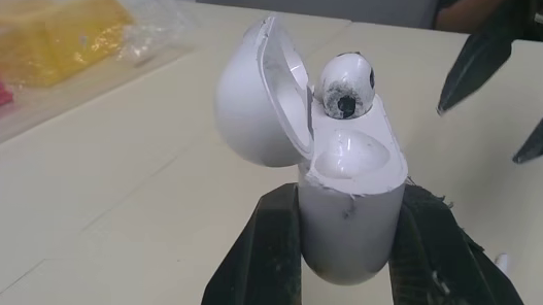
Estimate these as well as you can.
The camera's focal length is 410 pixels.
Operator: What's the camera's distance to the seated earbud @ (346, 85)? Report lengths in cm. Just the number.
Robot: 8.4
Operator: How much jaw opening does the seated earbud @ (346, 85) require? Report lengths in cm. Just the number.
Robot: 1.2
